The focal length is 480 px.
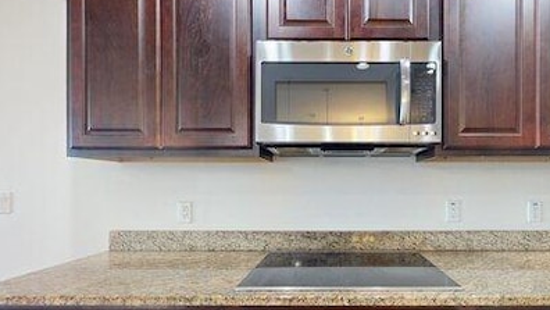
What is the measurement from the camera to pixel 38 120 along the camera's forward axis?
7.96 ft

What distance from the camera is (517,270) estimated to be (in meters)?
1.59

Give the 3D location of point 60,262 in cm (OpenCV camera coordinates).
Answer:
(-101, 51, 238)

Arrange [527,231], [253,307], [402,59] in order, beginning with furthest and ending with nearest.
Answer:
1. [527,231]
2. [402,59]
3. [253,307]

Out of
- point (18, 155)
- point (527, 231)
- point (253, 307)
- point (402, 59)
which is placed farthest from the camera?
point (18, 155)

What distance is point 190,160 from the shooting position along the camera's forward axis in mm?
2176

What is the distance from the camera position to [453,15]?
172cm

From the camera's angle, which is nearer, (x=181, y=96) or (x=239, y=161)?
(x=181, y=96)

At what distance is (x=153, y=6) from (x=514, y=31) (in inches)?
52.7

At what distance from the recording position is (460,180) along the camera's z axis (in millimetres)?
2088

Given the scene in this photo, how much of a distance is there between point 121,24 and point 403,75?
1.06 meters

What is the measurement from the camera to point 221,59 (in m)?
1.83

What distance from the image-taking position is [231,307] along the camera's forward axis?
1385mm

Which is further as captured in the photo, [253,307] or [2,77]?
[2,77]

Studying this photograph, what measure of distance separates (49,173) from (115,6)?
95 centimetres

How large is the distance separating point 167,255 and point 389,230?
99 centimetres

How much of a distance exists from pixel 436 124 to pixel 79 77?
133 cm

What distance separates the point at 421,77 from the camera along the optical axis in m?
1.69

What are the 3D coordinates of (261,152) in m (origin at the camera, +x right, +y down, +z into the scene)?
(-0.05, -0.01, 1.87)

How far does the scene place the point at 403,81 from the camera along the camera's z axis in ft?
5.49

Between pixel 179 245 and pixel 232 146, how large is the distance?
64 centimetres

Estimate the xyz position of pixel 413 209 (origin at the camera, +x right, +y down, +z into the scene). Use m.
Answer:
(0.63, 0.25, 2.11)
